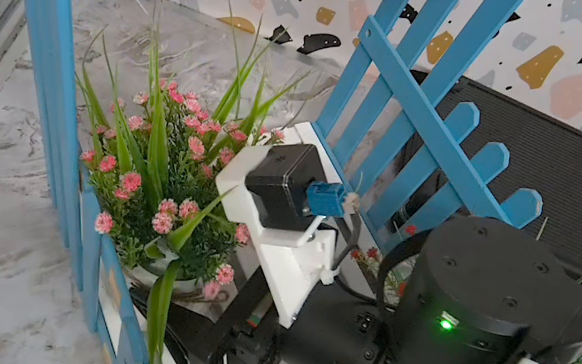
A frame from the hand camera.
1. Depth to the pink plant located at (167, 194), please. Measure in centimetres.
25.3
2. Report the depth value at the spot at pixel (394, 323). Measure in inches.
9.3
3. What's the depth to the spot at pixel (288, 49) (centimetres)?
63.1
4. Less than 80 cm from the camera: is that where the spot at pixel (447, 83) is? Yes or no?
yes
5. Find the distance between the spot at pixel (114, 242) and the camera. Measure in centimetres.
23.7
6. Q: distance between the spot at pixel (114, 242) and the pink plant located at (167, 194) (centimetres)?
3.8
